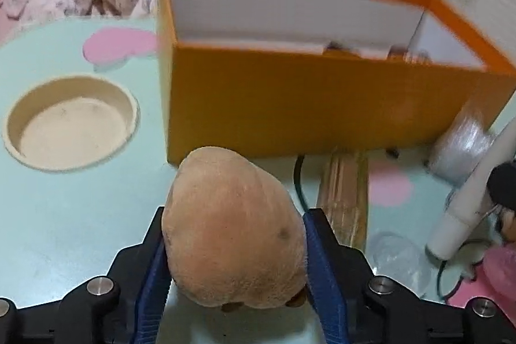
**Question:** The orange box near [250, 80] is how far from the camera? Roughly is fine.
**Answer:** 15cm

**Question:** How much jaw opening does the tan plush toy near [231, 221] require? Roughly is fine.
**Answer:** 4cm

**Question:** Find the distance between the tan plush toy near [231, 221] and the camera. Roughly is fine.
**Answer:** 10cm

